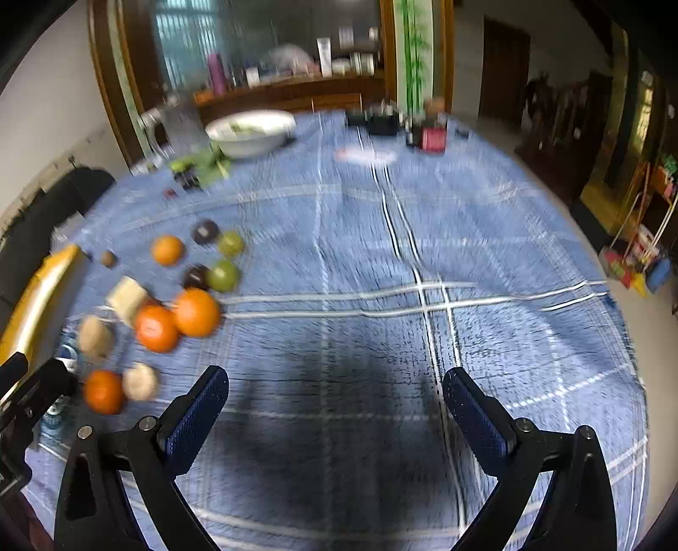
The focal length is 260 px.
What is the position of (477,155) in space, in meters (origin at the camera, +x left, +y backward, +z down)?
(-0.219, -0.314, -0.209)

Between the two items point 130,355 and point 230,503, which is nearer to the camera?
point 230,503

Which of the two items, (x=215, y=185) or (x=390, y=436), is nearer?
(x=390, y=436)

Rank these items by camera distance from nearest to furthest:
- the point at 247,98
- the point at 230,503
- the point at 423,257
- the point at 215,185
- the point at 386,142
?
1. the point at 230,503
2. the point at 423,257
3. the point at 215,185
4. the point at 386,142
5. the point at 247,98

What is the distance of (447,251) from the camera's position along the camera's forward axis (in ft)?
0.679

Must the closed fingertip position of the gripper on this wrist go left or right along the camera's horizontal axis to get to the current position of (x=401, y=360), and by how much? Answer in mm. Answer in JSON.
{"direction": "right", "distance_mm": 40}

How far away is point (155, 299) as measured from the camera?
0.195m

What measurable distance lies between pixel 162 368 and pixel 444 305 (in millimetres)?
206

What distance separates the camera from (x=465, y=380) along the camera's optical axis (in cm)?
8.9

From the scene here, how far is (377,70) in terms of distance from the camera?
75.1 centimetres

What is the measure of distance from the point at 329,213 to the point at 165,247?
0.166 metres

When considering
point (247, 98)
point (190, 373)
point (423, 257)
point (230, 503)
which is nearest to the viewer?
point (230, 503)

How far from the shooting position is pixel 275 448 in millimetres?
123

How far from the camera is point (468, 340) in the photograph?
0.148 metres

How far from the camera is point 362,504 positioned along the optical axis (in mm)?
100

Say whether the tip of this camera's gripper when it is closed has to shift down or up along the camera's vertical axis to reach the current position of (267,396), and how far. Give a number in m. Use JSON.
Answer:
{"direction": "down", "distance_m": 0.026}

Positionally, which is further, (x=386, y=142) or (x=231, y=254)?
(x=386, y=142)

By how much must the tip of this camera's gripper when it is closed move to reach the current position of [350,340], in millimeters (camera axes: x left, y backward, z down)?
(-9, -34, -6)

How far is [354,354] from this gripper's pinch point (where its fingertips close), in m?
0.030

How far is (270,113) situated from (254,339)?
438mm

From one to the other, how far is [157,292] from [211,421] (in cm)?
18.1

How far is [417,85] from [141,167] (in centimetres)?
117.5

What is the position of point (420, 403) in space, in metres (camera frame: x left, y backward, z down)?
(-0.048, -0.133, 0.063)

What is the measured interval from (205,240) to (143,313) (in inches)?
4.18

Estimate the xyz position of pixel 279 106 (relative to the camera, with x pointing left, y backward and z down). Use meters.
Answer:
(0.231, -0.872, -0.782)

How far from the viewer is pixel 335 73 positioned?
2.540 feet

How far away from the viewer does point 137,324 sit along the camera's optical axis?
0.501 feet
